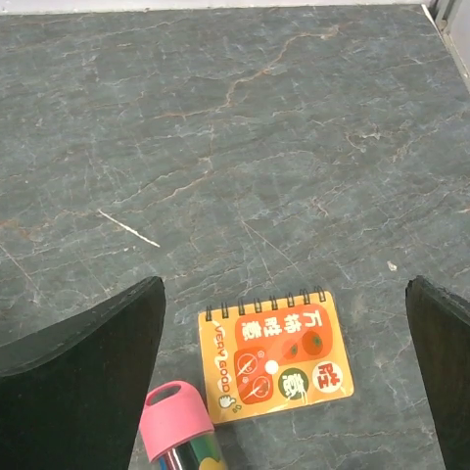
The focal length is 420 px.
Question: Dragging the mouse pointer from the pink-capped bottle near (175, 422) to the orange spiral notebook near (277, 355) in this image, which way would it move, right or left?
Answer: right

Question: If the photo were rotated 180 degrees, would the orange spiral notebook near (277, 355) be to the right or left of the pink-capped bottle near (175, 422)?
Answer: left

